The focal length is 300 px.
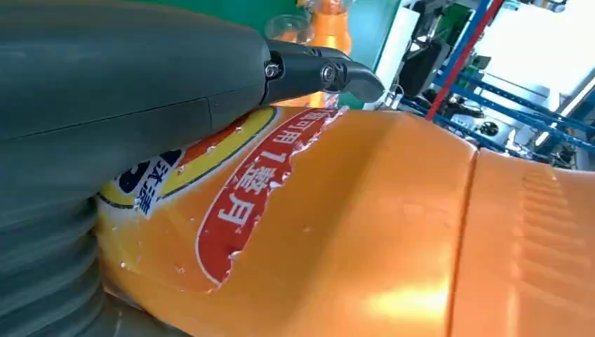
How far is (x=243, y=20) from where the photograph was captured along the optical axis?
1.149 feet

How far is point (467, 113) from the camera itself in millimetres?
3401

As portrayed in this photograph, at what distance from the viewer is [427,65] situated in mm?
1087
